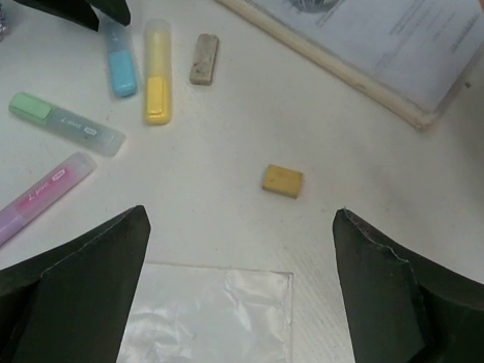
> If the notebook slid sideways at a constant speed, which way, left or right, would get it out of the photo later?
Left.
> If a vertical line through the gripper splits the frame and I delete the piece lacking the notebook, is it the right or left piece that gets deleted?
Left.
